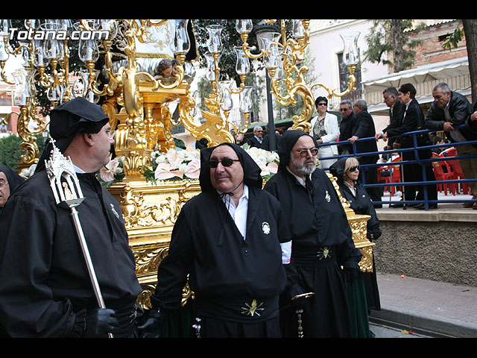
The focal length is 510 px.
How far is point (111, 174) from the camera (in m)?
4.65
